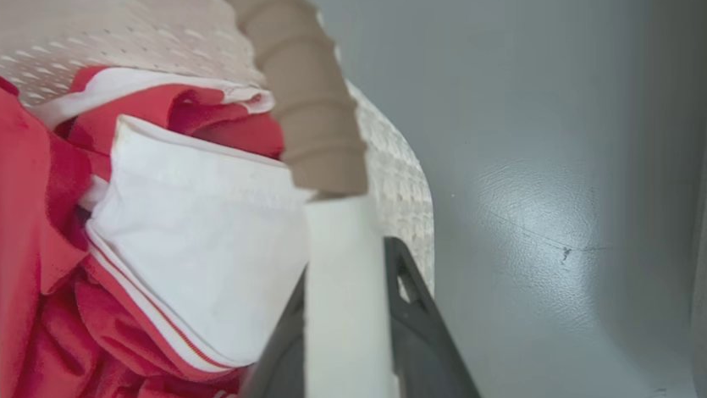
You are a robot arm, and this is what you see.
What's the camera depth reading for the spot at pixel [596, 75]? I need it in cm.
About 34.0 cm.

what is distance between the spot at pixel [570, 255] and the spot at pixel [452, 30]
I need it in cm.
Close to 21.6 cm.

Estimate how far from the lens the spot at pixel [455, 118] is. I need it in cm.
37.1 cm, roughly.

